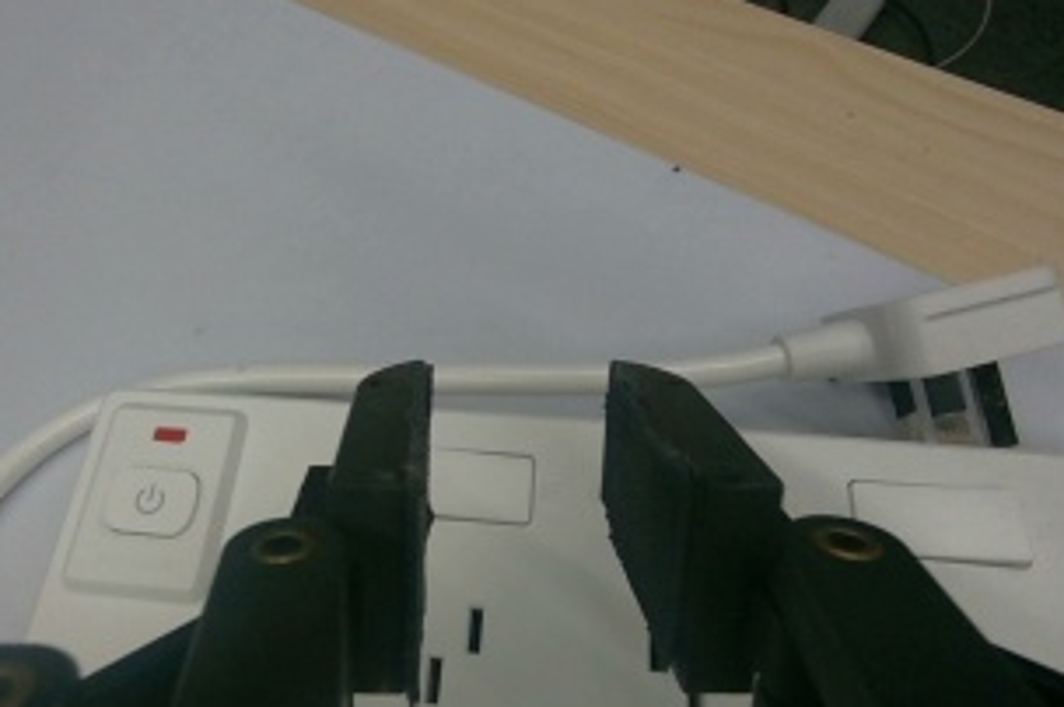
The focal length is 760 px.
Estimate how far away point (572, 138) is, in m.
0.216
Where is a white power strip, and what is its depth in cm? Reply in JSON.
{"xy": [1051, 537], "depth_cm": 13.3}
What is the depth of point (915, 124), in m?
0.237
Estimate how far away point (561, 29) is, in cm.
26.5
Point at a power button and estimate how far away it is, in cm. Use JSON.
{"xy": [155, 495], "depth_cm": 14.7}
